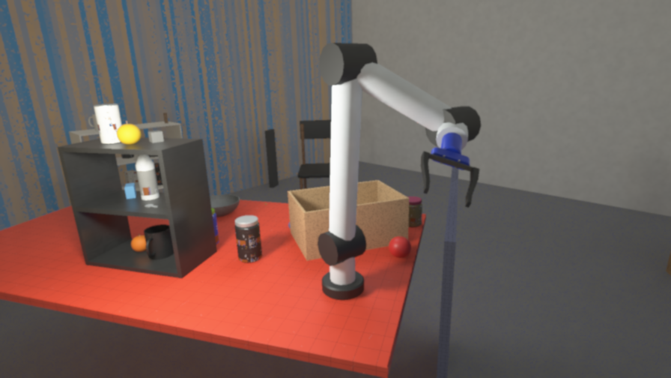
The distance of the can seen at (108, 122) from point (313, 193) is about 0.7 metres.
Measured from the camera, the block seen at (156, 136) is 1.2 metres away.
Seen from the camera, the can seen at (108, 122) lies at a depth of 1.2 metres.
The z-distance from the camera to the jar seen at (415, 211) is 1.5 metres.
